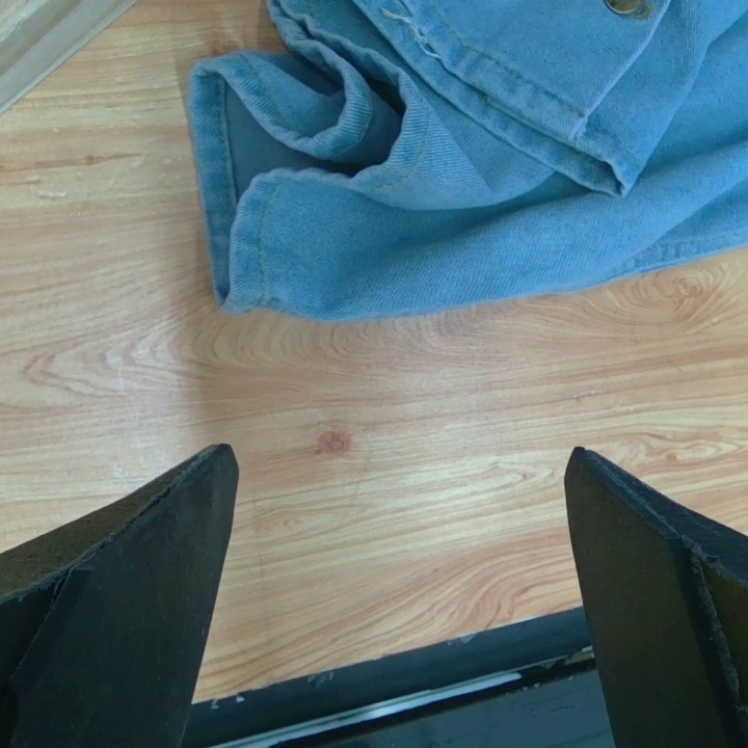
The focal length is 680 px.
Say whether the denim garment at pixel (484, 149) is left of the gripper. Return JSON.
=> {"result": false}
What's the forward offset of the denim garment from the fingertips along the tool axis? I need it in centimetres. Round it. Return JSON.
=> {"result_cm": 18}
